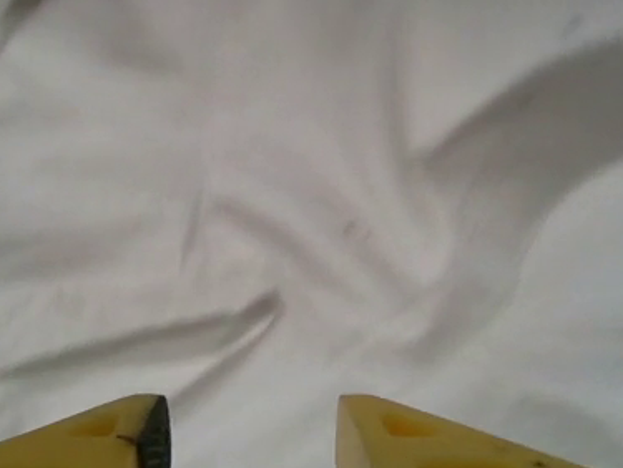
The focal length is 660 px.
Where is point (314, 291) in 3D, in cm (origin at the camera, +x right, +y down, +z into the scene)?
(0.1, 2.0, 23.5)

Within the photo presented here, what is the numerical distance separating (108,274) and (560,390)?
0.18 meters

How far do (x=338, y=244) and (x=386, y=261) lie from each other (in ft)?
0.06

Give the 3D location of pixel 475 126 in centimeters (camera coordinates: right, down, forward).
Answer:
(4.6, -3.0, 18.8)

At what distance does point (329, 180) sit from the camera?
21.5 cm

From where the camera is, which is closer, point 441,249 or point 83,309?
point 441,249

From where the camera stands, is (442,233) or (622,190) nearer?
(622,190)

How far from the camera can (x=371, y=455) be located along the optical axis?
75 mm

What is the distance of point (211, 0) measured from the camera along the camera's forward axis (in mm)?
208

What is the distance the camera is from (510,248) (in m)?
0.20

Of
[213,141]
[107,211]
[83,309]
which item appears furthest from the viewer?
[83,309]

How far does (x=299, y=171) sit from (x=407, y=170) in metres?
0.04

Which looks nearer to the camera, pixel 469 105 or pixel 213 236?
pixel 469 105

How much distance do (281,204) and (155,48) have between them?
72mm

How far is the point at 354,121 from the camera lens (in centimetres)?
20.3

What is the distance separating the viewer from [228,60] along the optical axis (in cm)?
21.4

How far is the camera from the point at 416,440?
78 millimetres

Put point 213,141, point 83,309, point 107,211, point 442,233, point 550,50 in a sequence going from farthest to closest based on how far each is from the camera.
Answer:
point 83,309
point 107,211
point 213,141
point 442,233
point 550,50

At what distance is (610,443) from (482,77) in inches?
4.57

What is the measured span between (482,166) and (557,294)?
0.140 feet

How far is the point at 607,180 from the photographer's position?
0.586 feet

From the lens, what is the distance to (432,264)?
0.691 ft

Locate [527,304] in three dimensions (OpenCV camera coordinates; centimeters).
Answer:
(6.3, 2.0, 20.2)
